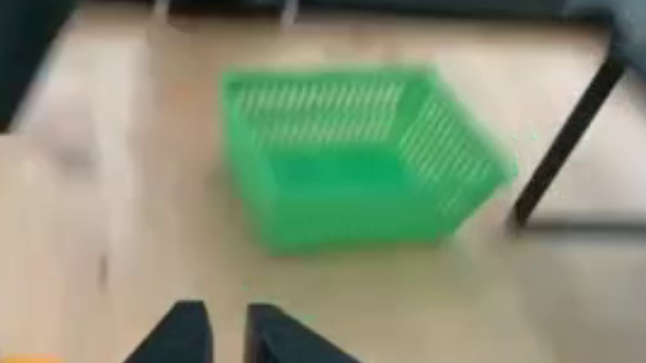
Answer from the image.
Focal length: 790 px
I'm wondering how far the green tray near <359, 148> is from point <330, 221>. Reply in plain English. The real-world distance between point <330, 221> and the green tray near <359, 148> is approximately 11.3 centimetres.
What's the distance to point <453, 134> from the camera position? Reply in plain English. Point <453, 134> is at a depth of 52.3 centimetres.
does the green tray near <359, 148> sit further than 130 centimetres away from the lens No
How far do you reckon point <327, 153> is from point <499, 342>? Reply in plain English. The vector from point <327, 153> to point <499, 342> has a length of 16.5 centimetres.
